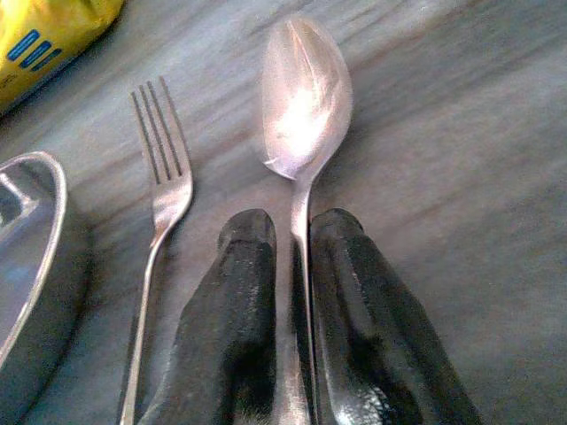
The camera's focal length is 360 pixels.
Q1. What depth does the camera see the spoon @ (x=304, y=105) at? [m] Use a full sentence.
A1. The camera sees the spoon @ (x=304, y=105) at a depth of 0.129 metres.

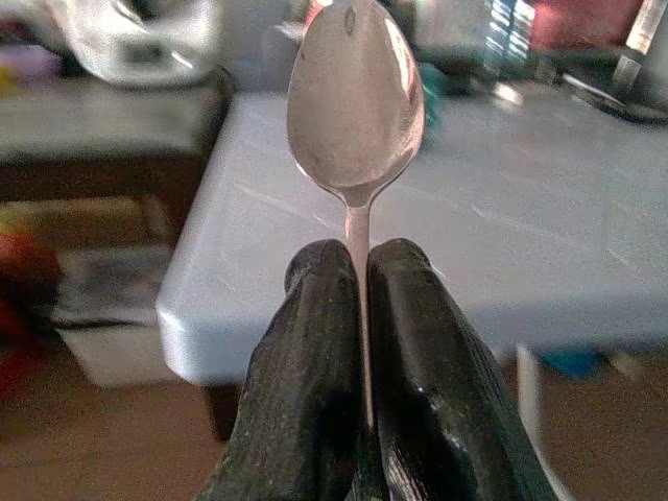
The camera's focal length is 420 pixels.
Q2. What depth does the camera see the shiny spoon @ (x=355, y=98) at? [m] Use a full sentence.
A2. The camera sees the shiny spoon @ (x=355, y=98) at a depth of 0.125 metres.

